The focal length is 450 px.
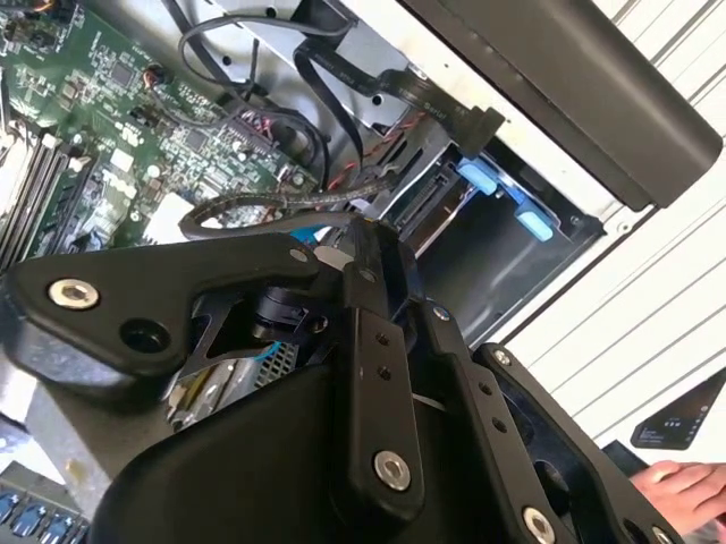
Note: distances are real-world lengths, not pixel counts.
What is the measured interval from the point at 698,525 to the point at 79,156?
2.584 feet

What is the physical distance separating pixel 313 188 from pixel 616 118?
209 mm

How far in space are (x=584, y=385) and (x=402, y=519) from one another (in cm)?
40.6

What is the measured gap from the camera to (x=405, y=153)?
0.687 feet

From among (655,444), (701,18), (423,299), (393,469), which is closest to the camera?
(393,469)

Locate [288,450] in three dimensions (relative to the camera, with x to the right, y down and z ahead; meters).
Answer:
(-0.012, 0.029, 0.071)

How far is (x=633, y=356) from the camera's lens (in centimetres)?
39.2

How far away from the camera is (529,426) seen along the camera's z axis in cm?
10.7

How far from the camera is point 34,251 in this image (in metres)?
0.332

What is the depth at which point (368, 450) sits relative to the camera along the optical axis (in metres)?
0.069

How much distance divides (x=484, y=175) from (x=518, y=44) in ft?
0.149

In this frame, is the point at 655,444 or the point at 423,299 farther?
the point at 655,444

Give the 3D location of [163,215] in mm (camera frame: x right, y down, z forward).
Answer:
(-145, -40, 329)

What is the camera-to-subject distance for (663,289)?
36.0cm

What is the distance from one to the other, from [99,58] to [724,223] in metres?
0.456

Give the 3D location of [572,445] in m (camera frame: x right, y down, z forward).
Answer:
(0.046, 0.038, 0.097)

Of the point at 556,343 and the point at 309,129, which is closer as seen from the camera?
the point at 309,129

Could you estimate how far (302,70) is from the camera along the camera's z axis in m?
0.198

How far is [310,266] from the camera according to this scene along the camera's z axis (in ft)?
0.371

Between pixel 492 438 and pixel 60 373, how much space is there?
73mm

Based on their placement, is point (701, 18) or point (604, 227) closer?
point (604, 227)

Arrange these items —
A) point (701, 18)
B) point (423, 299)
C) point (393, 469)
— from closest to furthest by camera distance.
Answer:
point (393, 469) → point (423, 299) → point (701, 18)

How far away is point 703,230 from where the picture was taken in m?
0.335
